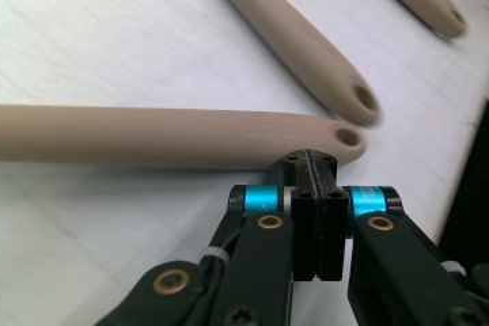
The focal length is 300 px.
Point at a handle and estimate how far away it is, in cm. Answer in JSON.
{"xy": [311, 57], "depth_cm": 13.3}
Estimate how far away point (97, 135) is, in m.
0.071
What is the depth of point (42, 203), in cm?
8.4
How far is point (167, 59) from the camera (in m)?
0.122
